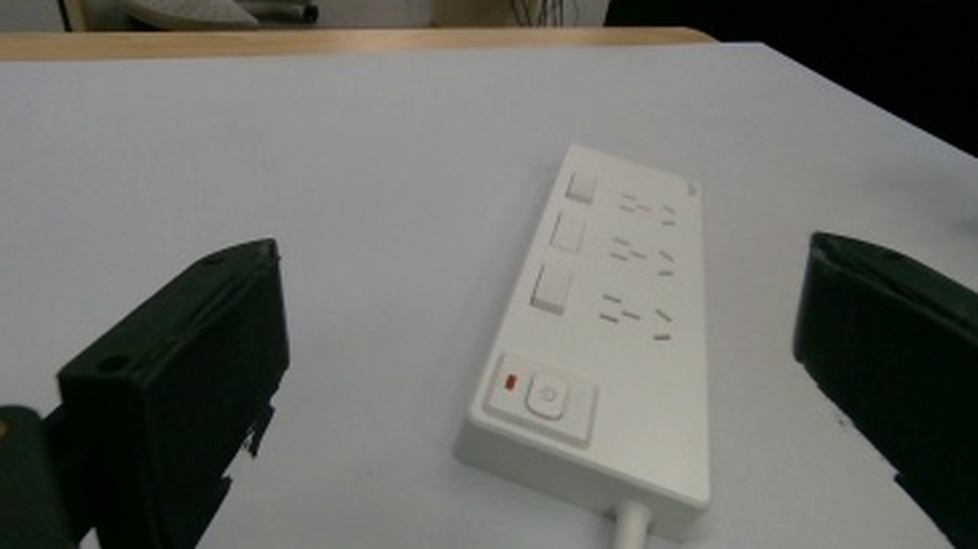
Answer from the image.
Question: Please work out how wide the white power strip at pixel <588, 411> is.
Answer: 8.4 centimetres.

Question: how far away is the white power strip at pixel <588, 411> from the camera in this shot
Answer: 20.6 centimetres.

